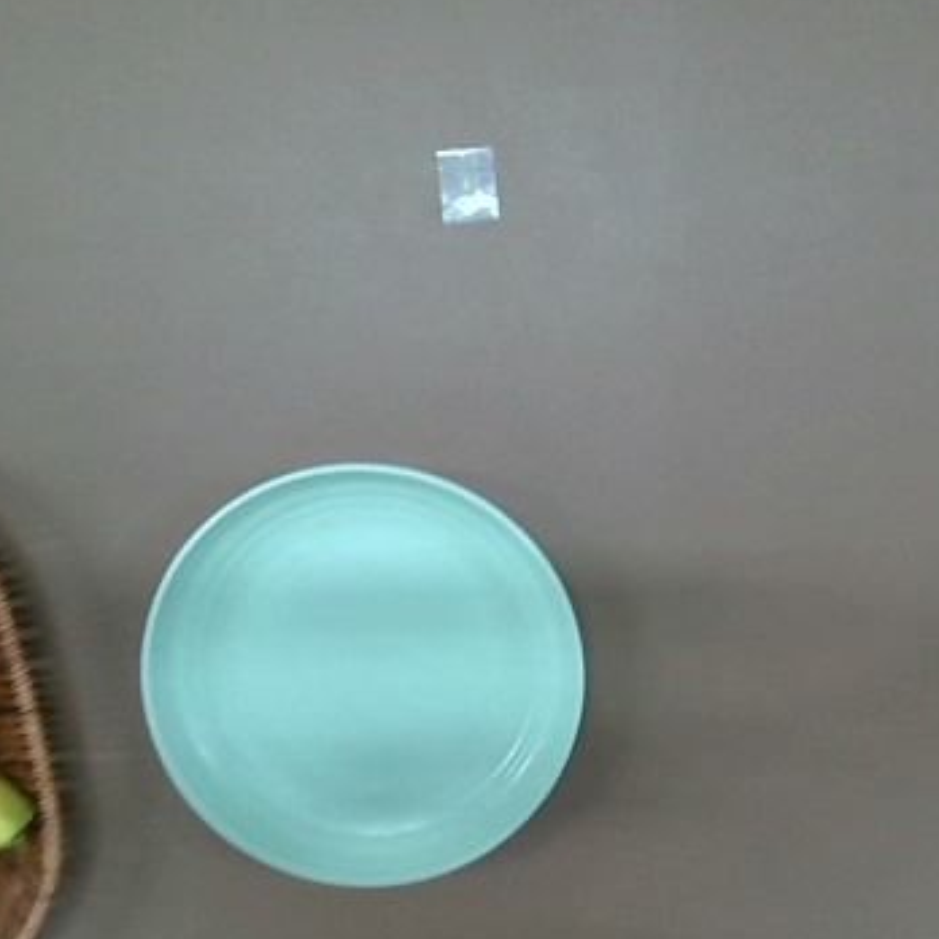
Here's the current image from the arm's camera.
<question>Before I pick it up, is the plate located at 362,657 wider than 90 mm?</question>
<answer>Yep.</answer>
